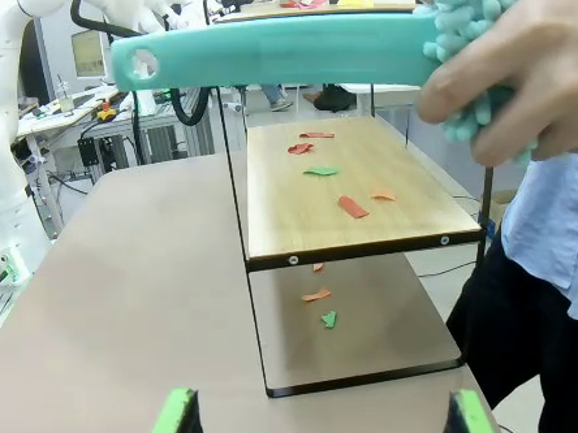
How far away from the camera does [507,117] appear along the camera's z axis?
0.531ft

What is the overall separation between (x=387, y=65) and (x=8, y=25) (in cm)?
92.2

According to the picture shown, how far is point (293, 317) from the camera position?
55.6cm

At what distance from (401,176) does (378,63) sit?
0.337 m

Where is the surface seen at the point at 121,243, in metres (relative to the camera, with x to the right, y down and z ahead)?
(-0.290, 0.044, 0.781)

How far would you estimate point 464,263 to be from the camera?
7.143 ft

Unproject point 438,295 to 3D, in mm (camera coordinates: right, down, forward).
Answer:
(651, 339, 1965)

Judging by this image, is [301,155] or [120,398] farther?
[301,155]

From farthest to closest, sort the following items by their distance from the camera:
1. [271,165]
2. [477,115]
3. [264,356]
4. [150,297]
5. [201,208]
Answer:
[201,208] → [150,297] → [271,165] → [264,356] → [477,115]

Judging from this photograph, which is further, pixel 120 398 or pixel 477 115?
pixel 120 398

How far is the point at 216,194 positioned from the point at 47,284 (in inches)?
14.80

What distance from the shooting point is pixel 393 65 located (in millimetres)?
178

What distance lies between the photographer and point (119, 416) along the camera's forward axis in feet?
1.413

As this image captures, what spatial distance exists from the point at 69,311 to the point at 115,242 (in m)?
0.198

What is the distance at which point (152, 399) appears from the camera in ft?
1.477

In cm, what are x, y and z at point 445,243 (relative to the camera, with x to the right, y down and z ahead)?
(13.2, 2.2, 38.3)

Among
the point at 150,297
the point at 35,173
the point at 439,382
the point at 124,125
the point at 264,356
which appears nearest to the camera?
the point at 439,382

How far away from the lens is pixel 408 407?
41.1 centimetres

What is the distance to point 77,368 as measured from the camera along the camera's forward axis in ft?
1.645

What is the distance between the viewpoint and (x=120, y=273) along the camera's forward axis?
27.09 inches

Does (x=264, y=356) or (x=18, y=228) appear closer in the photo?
(x=264, y=356)

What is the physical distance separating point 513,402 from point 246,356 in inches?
48.51

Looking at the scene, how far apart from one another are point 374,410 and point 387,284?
0.697 ft
